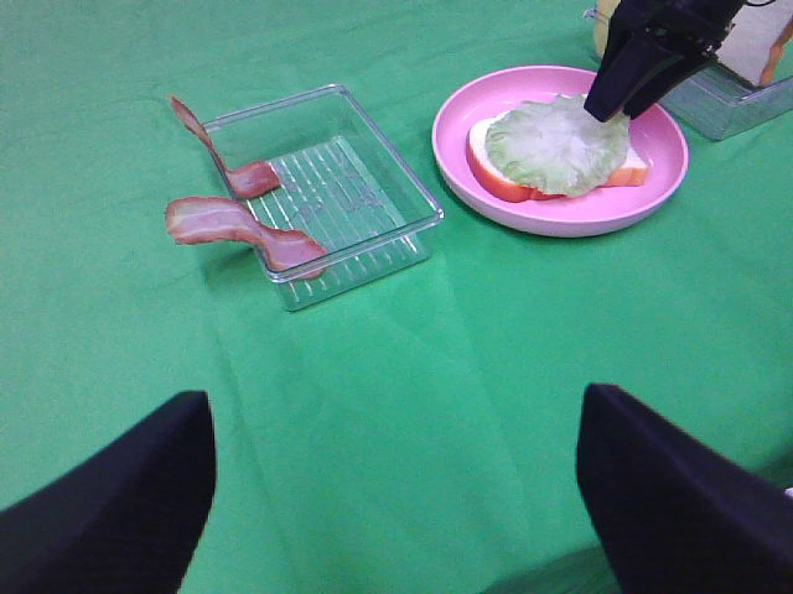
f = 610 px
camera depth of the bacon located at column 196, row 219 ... 406 millimetres.
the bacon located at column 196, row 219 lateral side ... Left.
